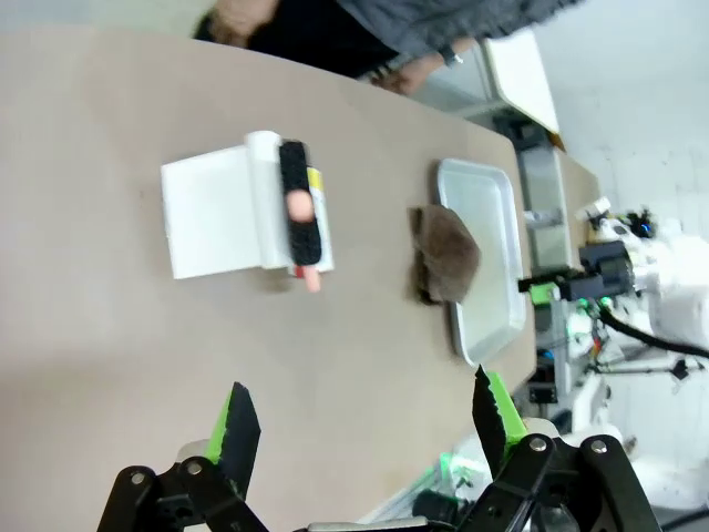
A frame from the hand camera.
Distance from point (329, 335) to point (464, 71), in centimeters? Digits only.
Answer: 243.3
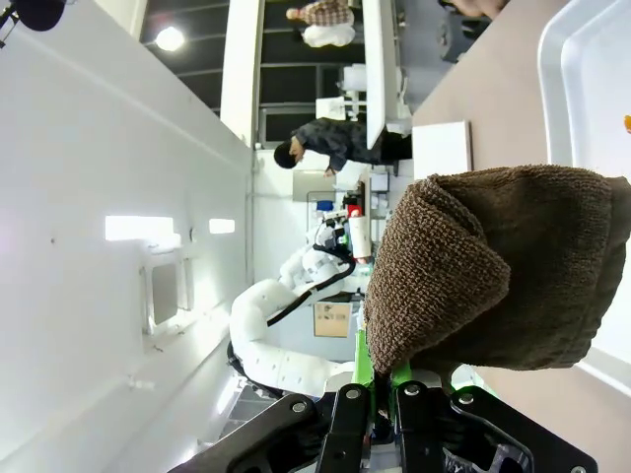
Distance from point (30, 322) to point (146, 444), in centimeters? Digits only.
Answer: 158.6
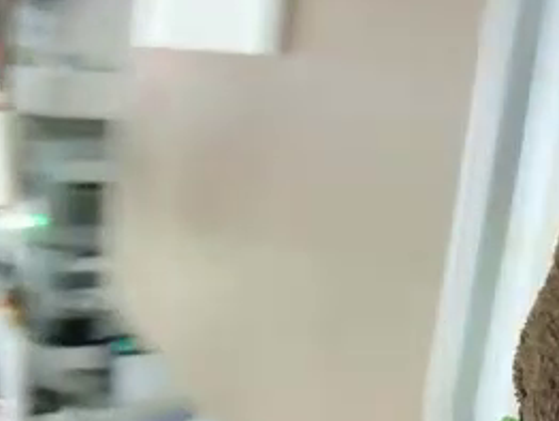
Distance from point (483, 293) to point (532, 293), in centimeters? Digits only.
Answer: 2.7
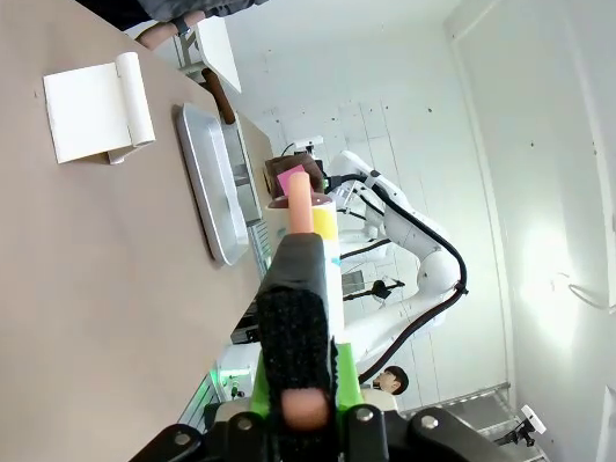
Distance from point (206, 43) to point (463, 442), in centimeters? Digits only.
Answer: 147.6
